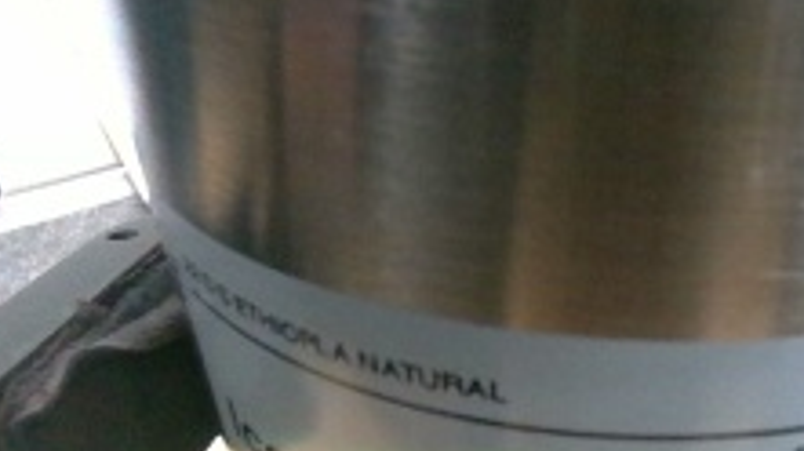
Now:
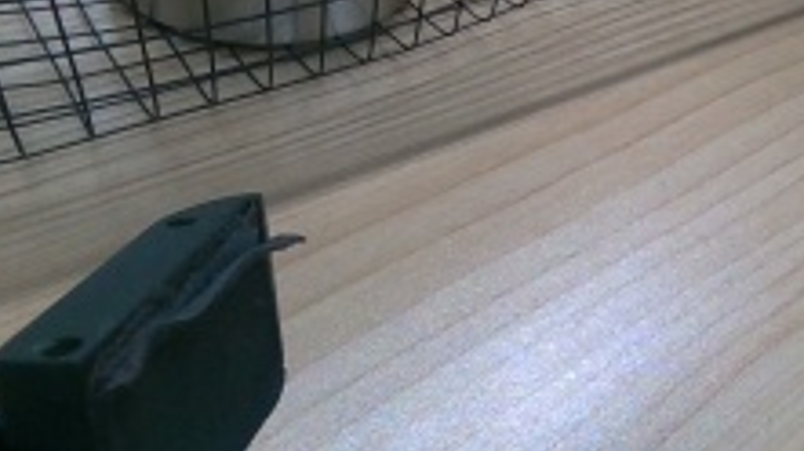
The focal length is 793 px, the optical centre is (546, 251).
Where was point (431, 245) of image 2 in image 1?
out of view
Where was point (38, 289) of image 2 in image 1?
out of view
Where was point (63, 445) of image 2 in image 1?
on the gripper
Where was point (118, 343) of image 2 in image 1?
on the gripper
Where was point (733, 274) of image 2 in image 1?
out of view
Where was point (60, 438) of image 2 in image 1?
on the gripper
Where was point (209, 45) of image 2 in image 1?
out of view
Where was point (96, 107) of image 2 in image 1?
out of view
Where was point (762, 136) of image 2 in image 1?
out of view
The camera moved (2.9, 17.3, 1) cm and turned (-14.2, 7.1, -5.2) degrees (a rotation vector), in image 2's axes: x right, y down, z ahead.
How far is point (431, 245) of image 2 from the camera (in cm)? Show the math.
Match in image 1: out of view, so can't triangulate
Estimated depth ≈ 17.5 cm
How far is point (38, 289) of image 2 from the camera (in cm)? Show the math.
Match in image 1: out of view, so can't triangulate
Estimated depth ≈ 15.0 cm
